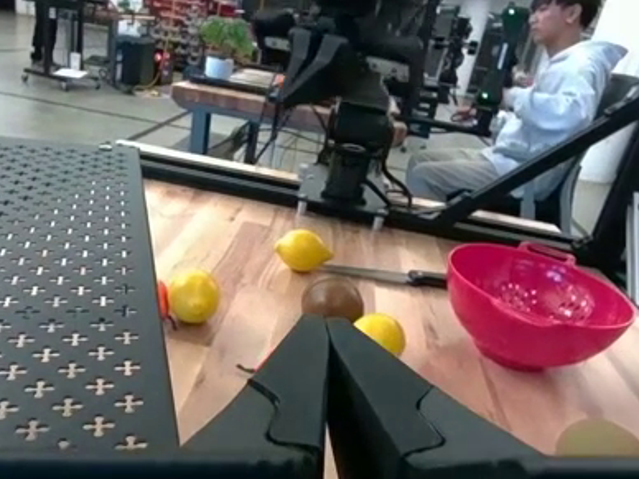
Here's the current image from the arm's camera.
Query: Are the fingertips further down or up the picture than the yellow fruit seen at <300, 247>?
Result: In the picture, the fingertips appear further down.
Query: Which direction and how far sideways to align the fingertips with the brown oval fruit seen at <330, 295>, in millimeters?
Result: My estimate is 36 millimeters right.
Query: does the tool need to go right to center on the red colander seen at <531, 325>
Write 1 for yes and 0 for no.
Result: 1
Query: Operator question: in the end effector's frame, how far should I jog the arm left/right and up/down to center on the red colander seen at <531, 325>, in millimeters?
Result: You'd move 184 millimeters right and 130 millimeters down.
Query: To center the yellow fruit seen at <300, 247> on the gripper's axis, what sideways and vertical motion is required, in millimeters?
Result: The gripper should go 17 millimeters right and 124 millimeters down.
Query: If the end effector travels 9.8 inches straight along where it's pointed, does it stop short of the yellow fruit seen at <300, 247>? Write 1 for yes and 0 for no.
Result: 1
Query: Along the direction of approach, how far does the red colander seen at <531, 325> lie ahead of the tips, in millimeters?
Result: 265 millimeters ahead.
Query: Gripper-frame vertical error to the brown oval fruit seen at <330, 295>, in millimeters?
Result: Move 125 millimeters down.
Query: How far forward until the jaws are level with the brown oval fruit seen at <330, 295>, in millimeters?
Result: Estimated 309 millimeters.
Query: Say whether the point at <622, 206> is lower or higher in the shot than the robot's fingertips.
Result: In the shot, the point at <622, 206> appears higher than the robot's fingertips.
